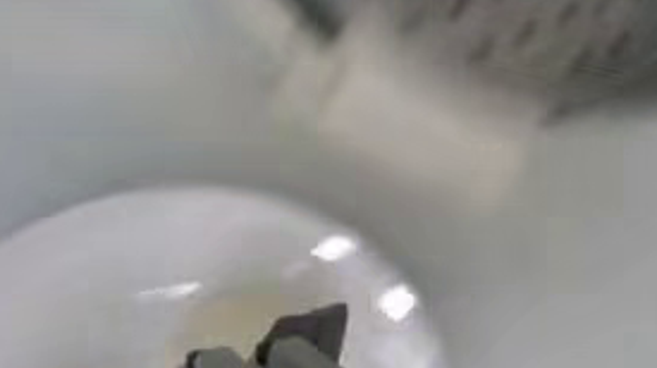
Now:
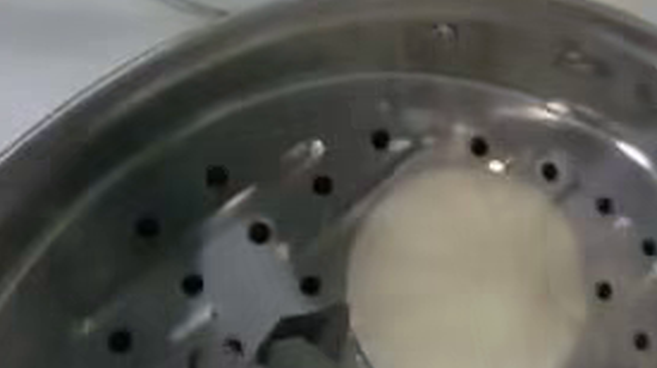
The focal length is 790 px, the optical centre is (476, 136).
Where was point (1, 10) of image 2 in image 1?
out of view
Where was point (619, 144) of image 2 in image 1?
out of view
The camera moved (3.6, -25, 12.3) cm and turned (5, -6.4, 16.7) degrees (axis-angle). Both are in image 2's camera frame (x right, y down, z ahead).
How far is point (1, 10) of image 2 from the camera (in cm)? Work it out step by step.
In image 1: out of view, so can't triangulate
Depth: about 37.4 cm
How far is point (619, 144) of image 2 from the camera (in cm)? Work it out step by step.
In image 1: out of view, so can't triangulate
Depth: about 27.6 cm
